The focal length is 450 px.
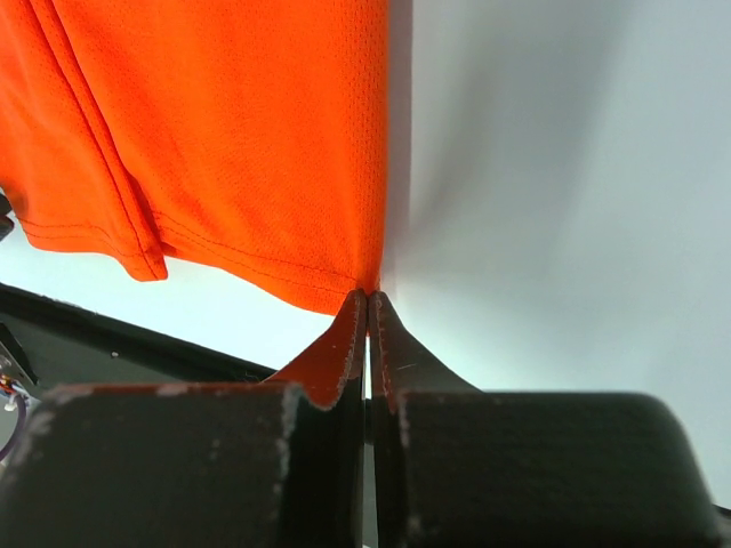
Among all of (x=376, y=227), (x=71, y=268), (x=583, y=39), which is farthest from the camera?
(x=71, y=268)

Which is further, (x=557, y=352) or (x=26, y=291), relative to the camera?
(x=26, y=291)

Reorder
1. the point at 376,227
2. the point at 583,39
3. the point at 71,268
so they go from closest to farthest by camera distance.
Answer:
the point at 583,39 < the point at 376,227 < the point at 71,268

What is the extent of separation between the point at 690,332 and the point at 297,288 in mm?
144

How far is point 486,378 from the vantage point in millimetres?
184

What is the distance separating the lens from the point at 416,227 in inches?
6.31

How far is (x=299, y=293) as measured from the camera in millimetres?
190

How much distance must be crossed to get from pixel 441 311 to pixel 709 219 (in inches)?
3.58

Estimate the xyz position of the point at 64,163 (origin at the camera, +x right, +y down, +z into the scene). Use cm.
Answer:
(-15.1, -5.0, 21.1)

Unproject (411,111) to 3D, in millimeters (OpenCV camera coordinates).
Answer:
(12, -49, 139)

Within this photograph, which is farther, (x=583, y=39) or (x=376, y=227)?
(x=376, y=227)

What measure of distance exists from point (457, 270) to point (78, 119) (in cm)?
17.8

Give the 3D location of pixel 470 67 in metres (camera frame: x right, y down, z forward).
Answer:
(0.028, -0.057, 0.126)

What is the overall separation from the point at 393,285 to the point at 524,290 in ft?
0.167

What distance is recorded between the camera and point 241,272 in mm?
198

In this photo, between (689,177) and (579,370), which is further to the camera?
(579,370)

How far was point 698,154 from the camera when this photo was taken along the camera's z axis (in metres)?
0.116

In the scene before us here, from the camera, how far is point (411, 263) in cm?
16.9

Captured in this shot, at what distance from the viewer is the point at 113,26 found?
0.165 m

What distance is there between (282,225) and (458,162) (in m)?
0.075

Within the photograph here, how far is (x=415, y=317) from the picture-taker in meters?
0.182

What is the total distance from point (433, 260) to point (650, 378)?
0.088 m

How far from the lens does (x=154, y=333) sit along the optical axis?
27.6 centimetres
